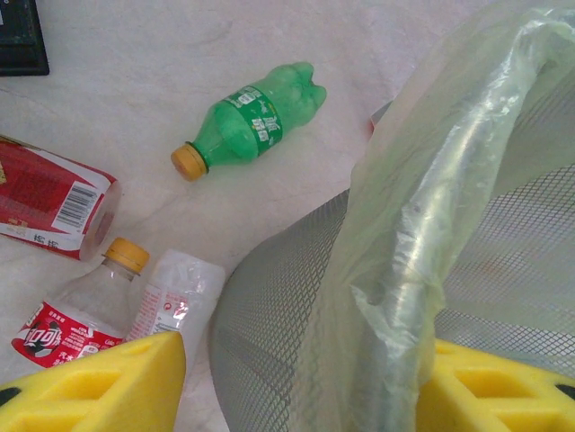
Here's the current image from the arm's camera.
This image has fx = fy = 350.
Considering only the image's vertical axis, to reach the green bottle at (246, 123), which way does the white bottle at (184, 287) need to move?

up

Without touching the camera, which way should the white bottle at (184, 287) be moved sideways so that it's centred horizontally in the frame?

right

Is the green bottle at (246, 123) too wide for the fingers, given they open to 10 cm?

no

